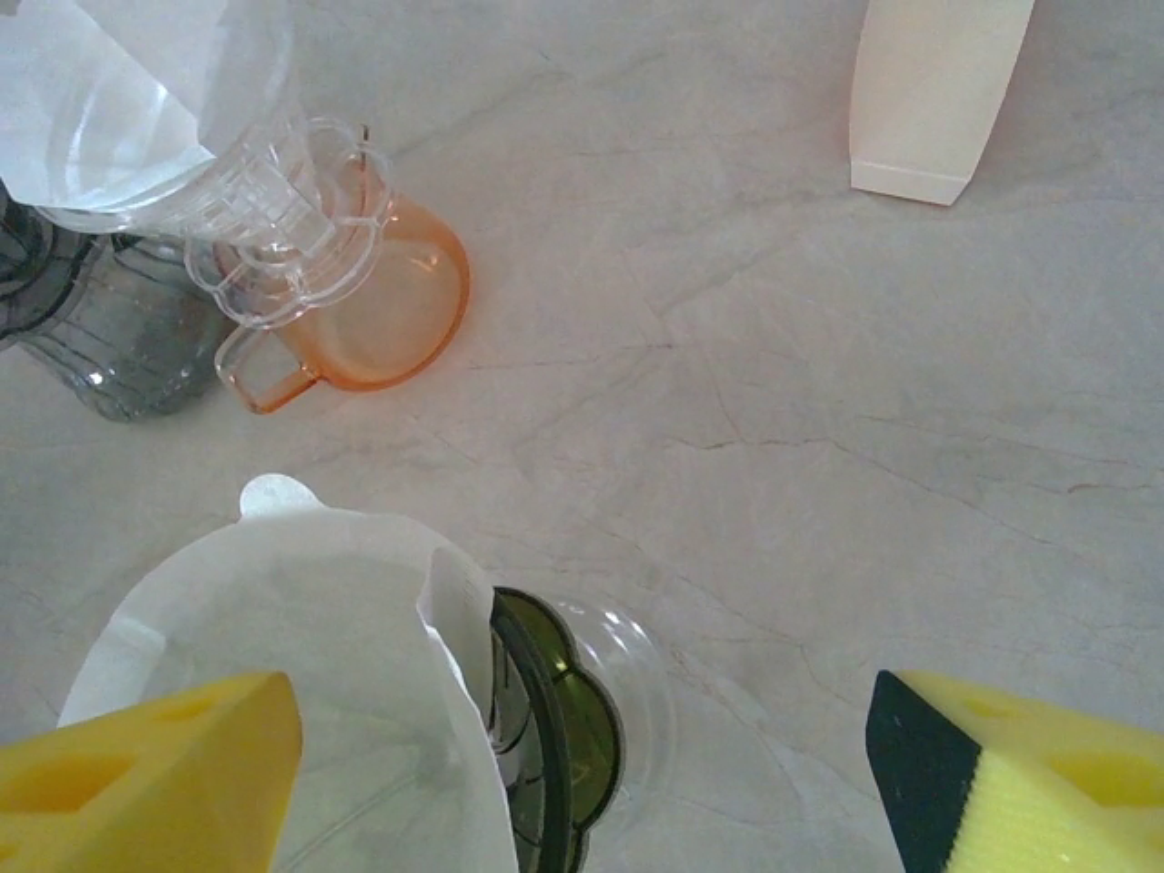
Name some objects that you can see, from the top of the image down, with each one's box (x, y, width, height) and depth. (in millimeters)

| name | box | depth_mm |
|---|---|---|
| clear plastic coffee dripper | [0, 0, 469, 411] | 202 |
| orange glass mug | [216, 162, 255, 251] | 382 |
| gray glass pitcher | [0, 186, 233, 236] | 340 |

